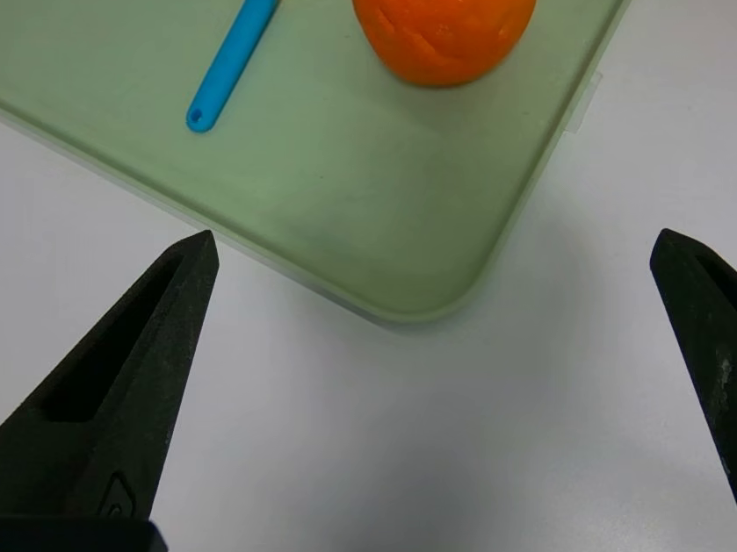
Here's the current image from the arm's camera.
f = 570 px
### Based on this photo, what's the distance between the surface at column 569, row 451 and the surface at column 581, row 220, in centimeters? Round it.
9 centimeters

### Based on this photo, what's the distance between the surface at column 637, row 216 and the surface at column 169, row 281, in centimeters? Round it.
19 centimeters

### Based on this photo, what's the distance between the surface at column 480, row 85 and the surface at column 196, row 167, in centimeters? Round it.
14 centimeters

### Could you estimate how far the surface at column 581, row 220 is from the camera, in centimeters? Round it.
23 centimeters

